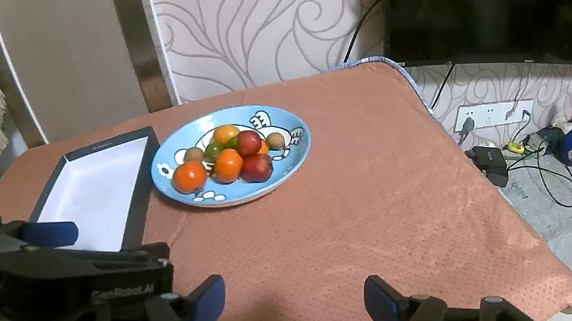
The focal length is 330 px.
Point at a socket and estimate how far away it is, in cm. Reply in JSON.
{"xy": [486, 114], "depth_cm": 89.7}
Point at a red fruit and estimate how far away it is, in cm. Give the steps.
Pixel: (258, 167)
Edge pixels: (242, 168), (273, 168)
Size in pixels = 273 − 242 = 31 px
Real size ≈ 3.6 cm
Depth = focal length × real size ÷ size in pixels = 330 × 3.6 ÷ 31 = 38.3 cm
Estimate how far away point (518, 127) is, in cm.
95.5
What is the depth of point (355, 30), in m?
0.660
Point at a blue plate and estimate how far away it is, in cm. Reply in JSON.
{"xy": [263, 118], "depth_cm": 47.1}
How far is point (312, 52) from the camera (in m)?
0.689
